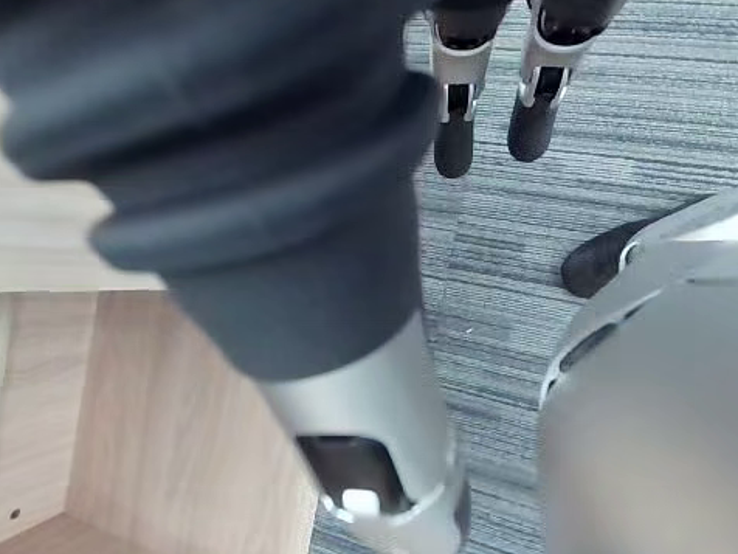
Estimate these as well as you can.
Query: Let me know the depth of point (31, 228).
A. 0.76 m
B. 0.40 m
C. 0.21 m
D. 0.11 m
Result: C
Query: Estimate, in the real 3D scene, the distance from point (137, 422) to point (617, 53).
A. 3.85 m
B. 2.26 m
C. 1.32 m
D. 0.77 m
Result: D
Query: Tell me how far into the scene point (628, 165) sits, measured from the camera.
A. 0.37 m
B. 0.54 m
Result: B
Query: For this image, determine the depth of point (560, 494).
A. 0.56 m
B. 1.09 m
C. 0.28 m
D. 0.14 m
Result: D
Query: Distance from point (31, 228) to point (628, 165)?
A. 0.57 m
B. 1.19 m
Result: A
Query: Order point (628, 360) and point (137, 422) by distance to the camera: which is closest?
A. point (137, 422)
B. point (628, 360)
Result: B
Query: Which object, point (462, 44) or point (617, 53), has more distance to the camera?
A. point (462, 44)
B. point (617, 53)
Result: B
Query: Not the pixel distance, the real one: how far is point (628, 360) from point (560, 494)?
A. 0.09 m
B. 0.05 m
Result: B
